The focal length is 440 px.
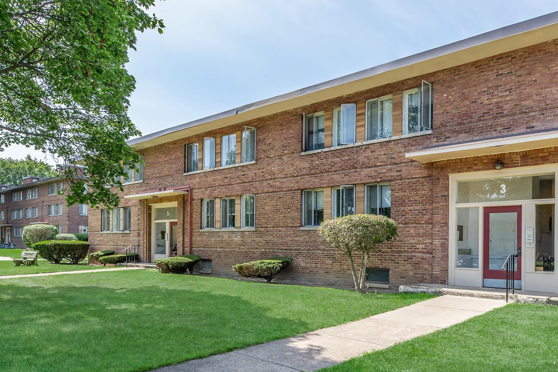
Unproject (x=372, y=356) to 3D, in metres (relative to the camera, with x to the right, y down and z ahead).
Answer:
(1.20, 2.19, 5.59)

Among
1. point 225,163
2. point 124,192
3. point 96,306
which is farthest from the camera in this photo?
point 124,192

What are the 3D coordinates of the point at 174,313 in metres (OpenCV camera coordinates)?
(-2.06, 2.51, 8.63)

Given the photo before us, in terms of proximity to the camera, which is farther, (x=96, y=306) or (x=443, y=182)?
(x=443, y=182)

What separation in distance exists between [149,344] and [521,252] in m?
9.12

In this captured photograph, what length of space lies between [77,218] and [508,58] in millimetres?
41959

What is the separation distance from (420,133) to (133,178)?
16963mm

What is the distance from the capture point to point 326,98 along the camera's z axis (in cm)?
1509

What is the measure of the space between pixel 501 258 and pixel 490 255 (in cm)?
28

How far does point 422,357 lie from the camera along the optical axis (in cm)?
555

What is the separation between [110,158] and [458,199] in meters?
9.44

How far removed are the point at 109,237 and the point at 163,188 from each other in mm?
6037

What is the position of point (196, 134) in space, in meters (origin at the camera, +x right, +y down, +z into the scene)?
(-3.81, -2.35, 20.64)

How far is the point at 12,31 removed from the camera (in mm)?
7134

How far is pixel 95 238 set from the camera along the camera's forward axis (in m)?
26.5

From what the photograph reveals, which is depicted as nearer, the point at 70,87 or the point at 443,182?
the point at 70,87

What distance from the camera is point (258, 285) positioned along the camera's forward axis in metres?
13.7

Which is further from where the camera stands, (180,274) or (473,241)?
(180,274)

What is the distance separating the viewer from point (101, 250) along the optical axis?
25.2 meters

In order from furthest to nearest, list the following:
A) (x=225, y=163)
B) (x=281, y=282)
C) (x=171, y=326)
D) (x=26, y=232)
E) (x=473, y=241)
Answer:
1. (x=26, y=232)
2. (x=225, y=163)
3. (x=281, y=282)
4. (x=473, y=241)
5. (x=171, y=326)

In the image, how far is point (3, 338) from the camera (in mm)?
6476

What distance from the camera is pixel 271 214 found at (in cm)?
1675

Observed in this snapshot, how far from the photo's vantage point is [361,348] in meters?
6.12
